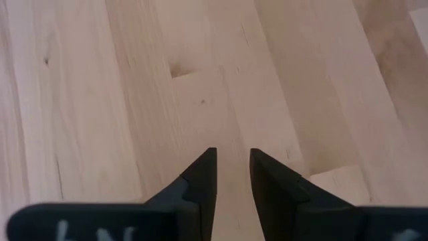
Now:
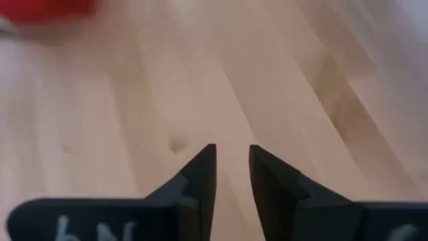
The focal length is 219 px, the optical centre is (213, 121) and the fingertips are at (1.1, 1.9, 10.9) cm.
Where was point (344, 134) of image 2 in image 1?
[388, 78]
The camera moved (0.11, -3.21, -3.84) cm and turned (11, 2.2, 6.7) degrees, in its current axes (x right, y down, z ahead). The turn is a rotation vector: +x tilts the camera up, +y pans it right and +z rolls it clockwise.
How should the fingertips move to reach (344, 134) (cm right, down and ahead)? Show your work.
Match in image 1: (388, 78)
Lens distortion: small
Without the rotation = (388, 78) rotated by (-11, -2.2, -6.7) degrees = (367, 103)
Parallax in y = 103 - 134 = -31 px
Pixels from centre = 103 - 121 = -18 px
Depth = (focal length * move down - pixels from centre * move ahead) / parallax = (219 * (-3.21) - (-18) * (-3.84)) / (-31) = (-702.99 - 69.12) / (-31) = -772.11 / (-31) = 24.9 cm
Right of the camera ~ 15.0 cm
Down from the camera ~ 1.6 cm
From the fingertips = (right, down, depth) - fingertips = (15.0, 1.6, 24.9) - (1.1, 1.9, 10.9) = (13.9, -0.3, 14.0) cm
Would closing now pinch that exact spot? no
